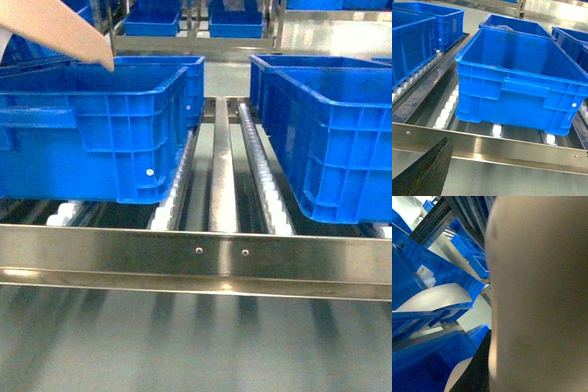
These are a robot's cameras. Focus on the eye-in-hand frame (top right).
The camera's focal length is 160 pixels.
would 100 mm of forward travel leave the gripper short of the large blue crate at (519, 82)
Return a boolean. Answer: True
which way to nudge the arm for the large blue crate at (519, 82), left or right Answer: That's right.
